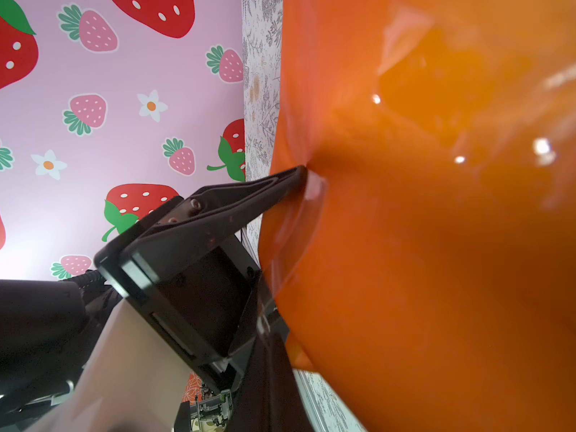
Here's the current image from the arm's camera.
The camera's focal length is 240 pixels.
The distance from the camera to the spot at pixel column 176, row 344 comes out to 12.4 cm.
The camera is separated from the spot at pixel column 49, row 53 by 43.9 cm.
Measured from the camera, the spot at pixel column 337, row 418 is 28.7 cm away.
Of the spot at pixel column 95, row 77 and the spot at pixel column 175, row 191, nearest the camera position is the spot at pixel column 95, row 77.
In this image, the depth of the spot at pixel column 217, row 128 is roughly 61.9 cm.
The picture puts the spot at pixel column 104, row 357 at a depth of 9.3 cm.
